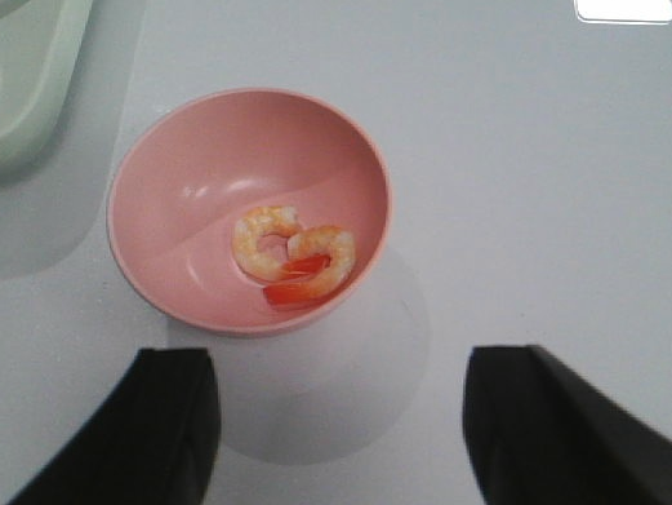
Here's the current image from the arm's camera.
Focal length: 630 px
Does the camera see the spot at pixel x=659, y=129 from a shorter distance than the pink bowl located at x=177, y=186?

No.

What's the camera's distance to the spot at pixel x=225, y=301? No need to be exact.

33 cm.

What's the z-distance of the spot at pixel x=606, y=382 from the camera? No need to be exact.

33 cm.

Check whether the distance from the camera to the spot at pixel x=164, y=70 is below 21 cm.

No.

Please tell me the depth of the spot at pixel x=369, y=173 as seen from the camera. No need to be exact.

33 cm.

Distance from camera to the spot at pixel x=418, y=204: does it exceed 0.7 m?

No.

